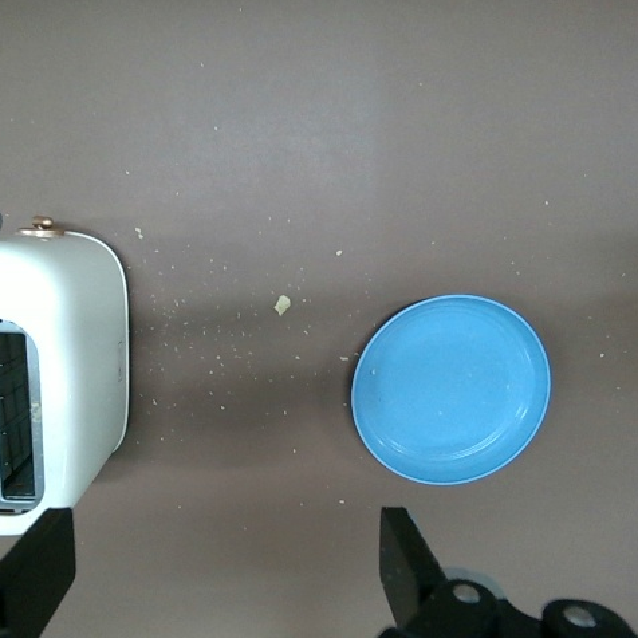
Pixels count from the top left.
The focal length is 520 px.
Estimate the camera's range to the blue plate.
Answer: The camera's distance to the blue plate comes out to 53.0 centimeters.
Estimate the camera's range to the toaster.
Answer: The camera's distance to the toaster comes out to 35.6 centimeters.
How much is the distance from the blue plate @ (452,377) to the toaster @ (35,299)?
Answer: The 3D distance between the blue plate @ (452,377) and the toaster @ (35,299) comes to 39.8 centimeters.
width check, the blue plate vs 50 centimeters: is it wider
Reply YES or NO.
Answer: NO.
